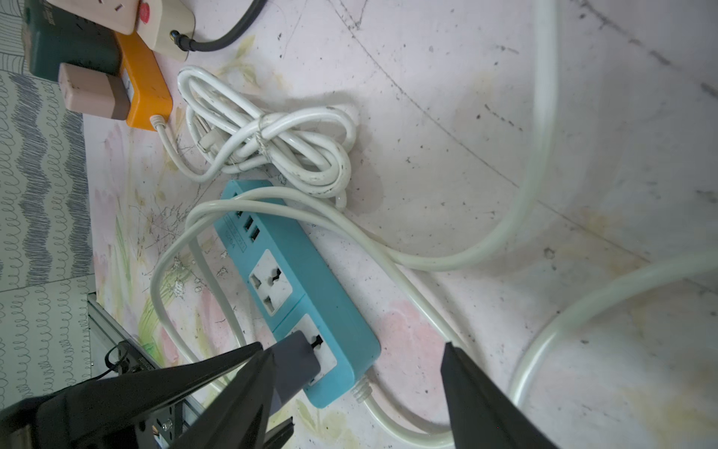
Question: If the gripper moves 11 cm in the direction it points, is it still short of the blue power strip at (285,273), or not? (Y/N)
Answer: N

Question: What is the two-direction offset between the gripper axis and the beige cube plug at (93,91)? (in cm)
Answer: 27 cm left and 8 cm up

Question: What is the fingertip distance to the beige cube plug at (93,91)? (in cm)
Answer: 35 cm

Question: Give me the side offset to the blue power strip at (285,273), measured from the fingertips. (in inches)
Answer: 2 in left

